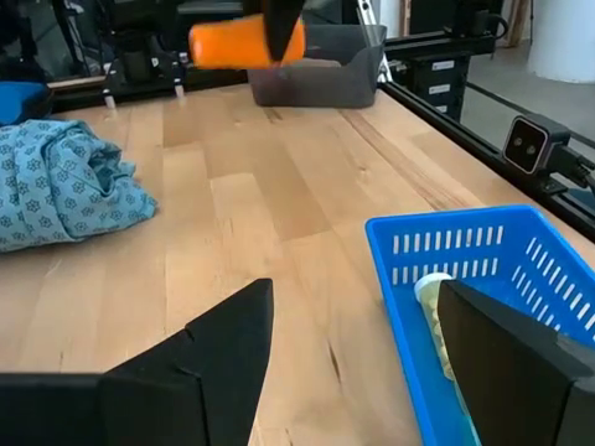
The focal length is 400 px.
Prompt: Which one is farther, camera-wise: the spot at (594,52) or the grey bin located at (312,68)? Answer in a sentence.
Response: Of the spot at (594,52) and the grey bin located at (312,68), the one with the larger depth is the spot at (594,52).

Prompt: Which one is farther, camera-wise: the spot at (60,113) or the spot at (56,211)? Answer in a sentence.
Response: Of the spot at (60,113) and the spot at (56,211), the one with the larger depth is the spot at (60,113).

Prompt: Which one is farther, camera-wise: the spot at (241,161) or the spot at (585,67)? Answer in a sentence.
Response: Of the spot at (241,161) and the spot at (585,67), the one with the larger depth is the spot at (585,67).

